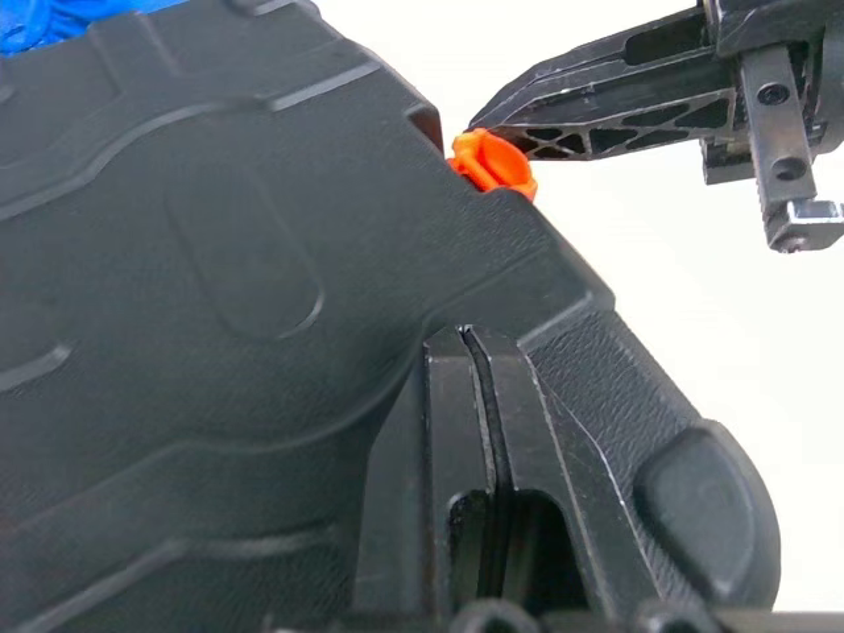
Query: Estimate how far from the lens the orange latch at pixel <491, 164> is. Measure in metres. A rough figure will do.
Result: Along the camera's viewing axis, the orange latch at pixel <491, 164> is 0.14 m out.
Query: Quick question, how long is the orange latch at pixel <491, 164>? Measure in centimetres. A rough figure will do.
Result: The estimated length of the orange latch at pixel <491, 164> is 3 cm.
